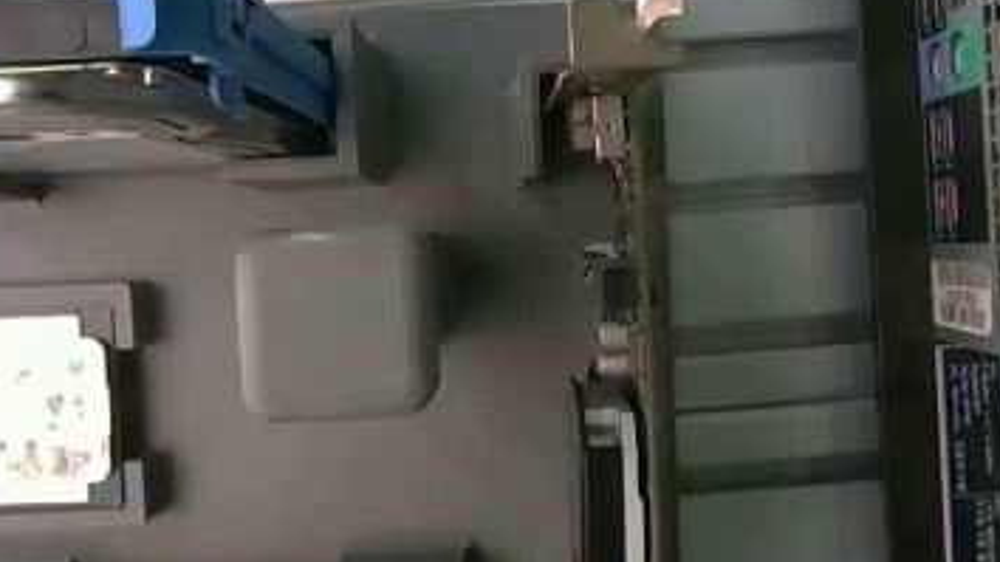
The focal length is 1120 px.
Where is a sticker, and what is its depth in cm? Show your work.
Position in the image: (961, 283)
Opposite edges: (963, 261), (963, 331)
Apparent span = 331 - 261 = 70 px
Real span ≈ 1.8 cm
Distance = focal length * real span / apparent span = 1120 * 1.8 / 70 = 28.8 cm
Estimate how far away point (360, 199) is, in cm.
30.7
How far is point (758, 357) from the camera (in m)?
0.316
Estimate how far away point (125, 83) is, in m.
0.163
